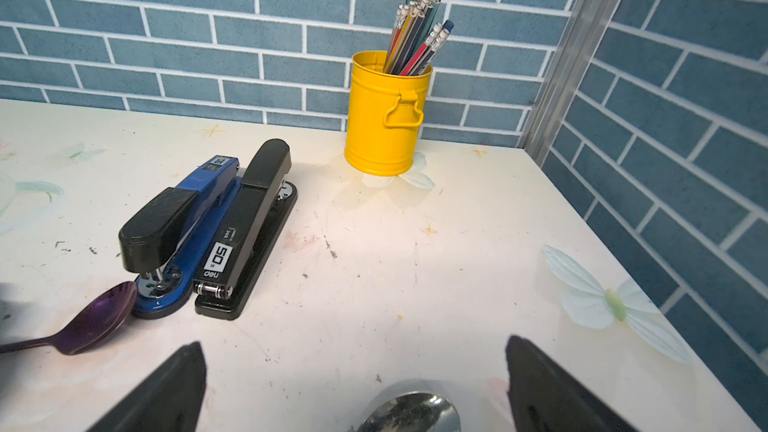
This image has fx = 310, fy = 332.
Query: Does the blue stapler measure wider than 300 mm across? Yes or no?
Result: No.
Query: How far does the camera sit from the large silver spoon seen at column 417, row 417, in millimetres? Tell me briefly.
Result: Approximately 180 mm.
Query: Can you tell how far the blue stapler is from the camera, in millimetres? Tell me briefly.
Result: 263 mm or so.
Query: Please compute the straight-line distance between the large silver spoon seen at column 417, row 417 and the blue stapler seen at column 199, row 239. (in millimetres) Tell me briefly.
Result: Straight line: 201 mm.
